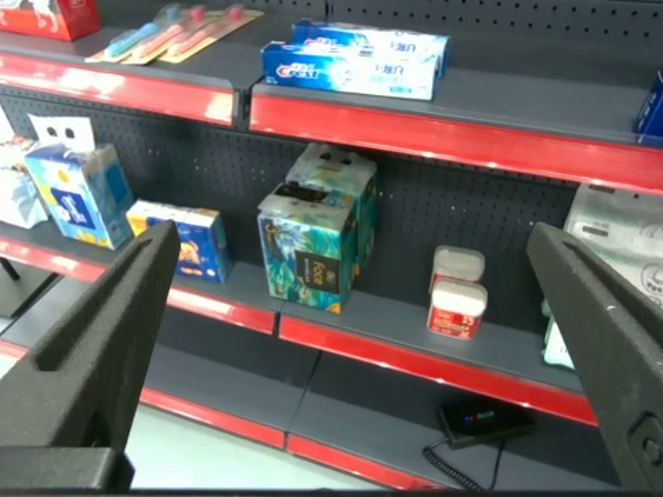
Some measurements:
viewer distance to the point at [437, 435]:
0.96 metres
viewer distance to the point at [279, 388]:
1.02 metres
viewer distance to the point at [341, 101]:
0.49 metres
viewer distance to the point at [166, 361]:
1.05 metres
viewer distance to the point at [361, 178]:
0.73 metres
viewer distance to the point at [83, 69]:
0.55 metres
